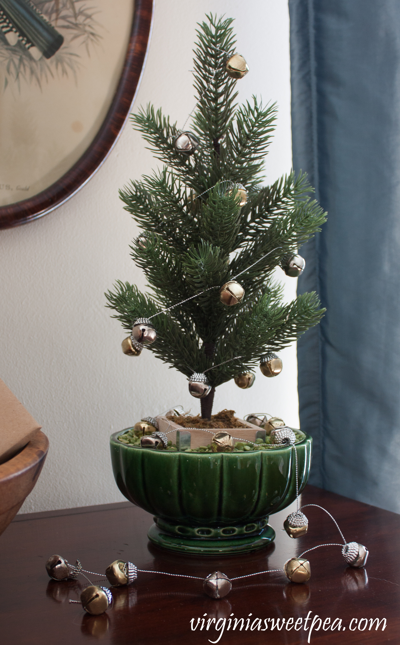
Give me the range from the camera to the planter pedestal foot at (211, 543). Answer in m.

Roughly 0.726 m

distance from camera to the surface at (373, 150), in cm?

Roughly 92.3 cm

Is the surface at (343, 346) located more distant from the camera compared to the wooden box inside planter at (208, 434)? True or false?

True

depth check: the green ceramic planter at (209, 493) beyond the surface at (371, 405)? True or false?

False

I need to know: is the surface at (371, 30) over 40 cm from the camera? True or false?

True

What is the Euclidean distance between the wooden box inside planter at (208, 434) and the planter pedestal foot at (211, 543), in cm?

Roughly 10.4 cm

